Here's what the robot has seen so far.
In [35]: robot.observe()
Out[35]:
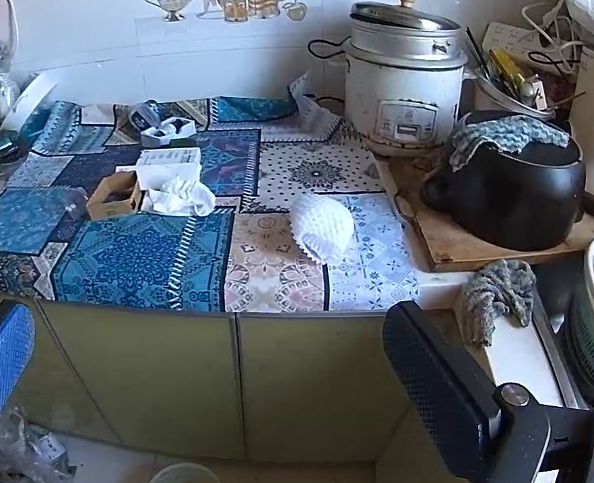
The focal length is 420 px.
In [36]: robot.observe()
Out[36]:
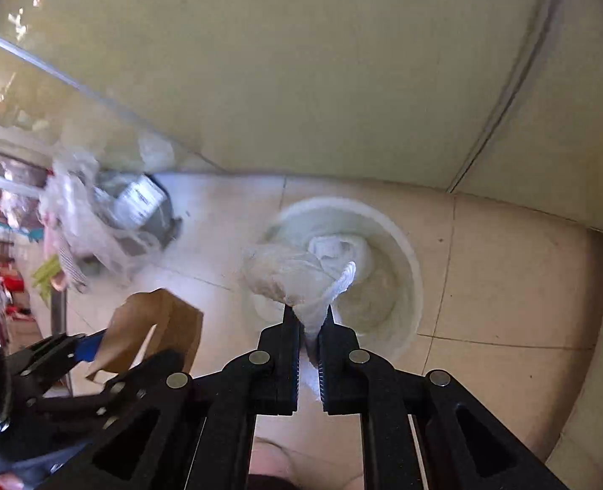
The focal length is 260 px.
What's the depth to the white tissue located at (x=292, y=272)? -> About 114 millimetres
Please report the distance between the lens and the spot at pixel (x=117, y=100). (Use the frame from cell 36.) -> About 132 millimetres
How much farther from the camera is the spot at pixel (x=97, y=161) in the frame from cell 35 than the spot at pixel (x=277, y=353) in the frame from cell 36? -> 711 millimetres
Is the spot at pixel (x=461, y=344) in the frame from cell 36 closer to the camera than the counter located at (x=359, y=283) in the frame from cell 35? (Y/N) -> Y
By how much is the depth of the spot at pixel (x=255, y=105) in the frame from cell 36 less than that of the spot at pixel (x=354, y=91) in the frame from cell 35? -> 623 millimetres
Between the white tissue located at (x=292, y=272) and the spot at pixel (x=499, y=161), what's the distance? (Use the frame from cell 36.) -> About 152 millimetres
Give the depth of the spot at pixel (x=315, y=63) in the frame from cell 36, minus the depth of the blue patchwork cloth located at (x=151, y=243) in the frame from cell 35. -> -495 millimetres
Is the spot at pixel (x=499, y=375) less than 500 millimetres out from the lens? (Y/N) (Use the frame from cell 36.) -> Y
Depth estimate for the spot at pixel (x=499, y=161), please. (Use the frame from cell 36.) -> About 129 millimetres
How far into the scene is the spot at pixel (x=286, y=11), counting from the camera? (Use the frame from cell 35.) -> About 815 millimetres
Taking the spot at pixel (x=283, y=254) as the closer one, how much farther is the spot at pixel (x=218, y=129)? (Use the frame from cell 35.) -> About 328 millimetres
